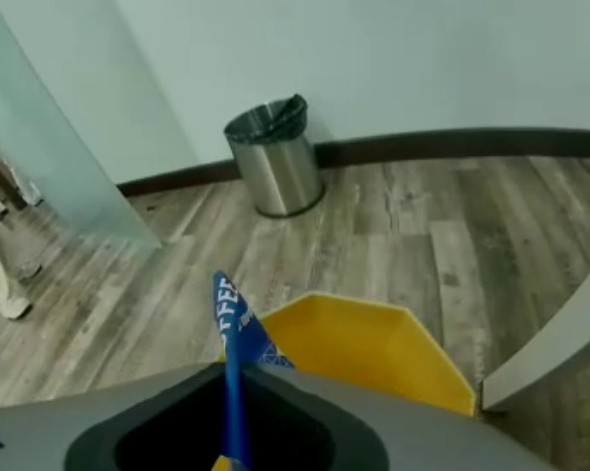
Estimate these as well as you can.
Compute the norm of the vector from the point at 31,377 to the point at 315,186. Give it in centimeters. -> 115.3
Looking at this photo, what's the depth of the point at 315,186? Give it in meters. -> 0.796
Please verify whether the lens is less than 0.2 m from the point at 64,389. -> no
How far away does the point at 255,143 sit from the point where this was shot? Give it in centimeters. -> 63.3
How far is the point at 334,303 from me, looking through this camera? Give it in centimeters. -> 26.1
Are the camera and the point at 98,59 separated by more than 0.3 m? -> yes
